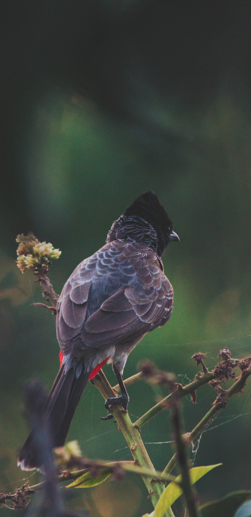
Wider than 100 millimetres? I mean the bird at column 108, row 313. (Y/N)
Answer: N.
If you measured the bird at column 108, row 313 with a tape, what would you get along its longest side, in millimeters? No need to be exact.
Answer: 185 millimetres.
